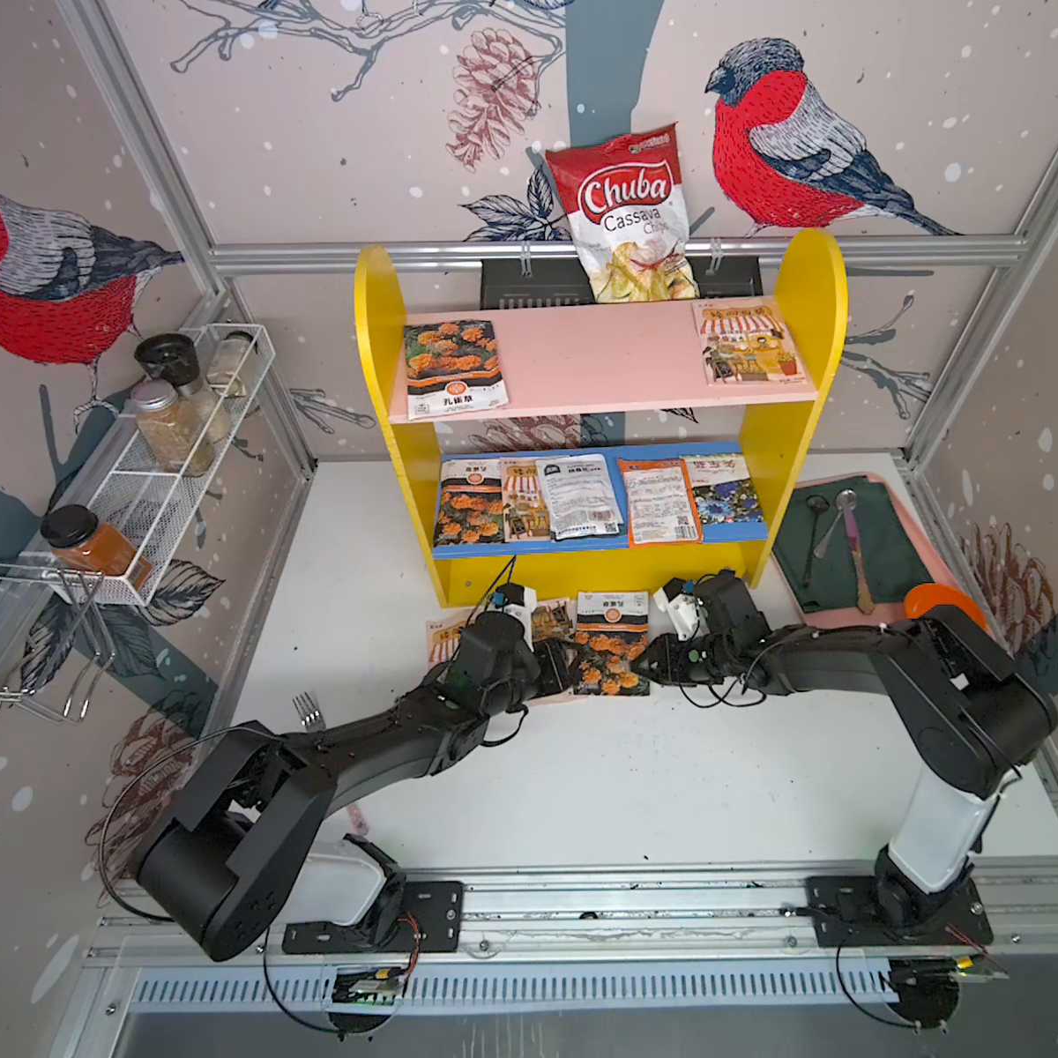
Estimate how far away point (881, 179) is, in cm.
91.0
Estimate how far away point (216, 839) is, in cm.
44.4
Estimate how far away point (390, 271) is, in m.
0.79
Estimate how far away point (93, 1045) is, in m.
0.68
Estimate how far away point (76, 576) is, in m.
0.61
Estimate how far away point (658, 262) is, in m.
0.87
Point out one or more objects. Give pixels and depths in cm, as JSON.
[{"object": "orange bordered seed bag", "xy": [658, 495], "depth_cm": 98.1}, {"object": "marigold seed bag", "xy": [453, 366], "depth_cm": 77.2}, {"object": "black lid spice jar", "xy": [164, 354], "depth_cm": 74.8}, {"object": "chrome wire holder", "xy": [39, 638], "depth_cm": 68.3}, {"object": "lower marigold seed bag", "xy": [470, 512], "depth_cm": 96.3}, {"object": "red Chuba chips bag", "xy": [625, 198], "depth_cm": 83.4}]
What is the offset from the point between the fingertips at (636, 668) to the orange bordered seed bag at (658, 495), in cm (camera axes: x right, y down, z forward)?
3.7, -25.4, 4.0
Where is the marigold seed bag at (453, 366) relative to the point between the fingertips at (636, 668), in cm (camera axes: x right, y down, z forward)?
-23.5, -40.6, -16.9
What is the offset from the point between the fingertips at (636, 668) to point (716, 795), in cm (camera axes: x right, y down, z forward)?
9.7, 14.3, -9.8
